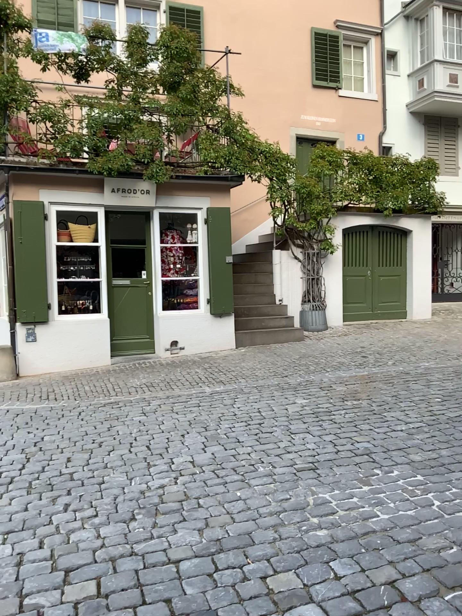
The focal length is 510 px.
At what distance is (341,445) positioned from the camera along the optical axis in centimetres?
388

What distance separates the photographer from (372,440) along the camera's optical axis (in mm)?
3965

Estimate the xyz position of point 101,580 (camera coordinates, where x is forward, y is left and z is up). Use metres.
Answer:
(2.32, 0.59, -1.24)

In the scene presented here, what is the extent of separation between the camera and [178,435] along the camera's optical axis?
4.25m

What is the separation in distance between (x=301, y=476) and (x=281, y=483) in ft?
0.55

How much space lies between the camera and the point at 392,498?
9.76 feet

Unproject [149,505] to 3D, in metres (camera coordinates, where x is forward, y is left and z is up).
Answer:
(3.00, 0.49, -1.17)

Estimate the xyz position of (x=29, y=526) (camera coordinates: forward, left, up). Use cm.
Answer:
(281, 112, -122)

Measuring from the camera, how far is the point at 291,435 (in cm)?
414

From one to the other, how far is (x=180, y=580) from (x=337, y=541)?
0.80 meters

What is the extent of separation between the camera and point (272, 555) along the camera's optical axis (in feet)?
7.99

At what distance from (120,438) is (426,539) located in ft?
8.36

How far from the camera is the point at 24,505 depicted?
10.1 ft

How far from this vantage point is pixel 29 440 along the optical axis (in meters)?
4.25

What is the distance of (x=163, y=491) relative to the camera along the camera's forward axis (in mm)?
3191
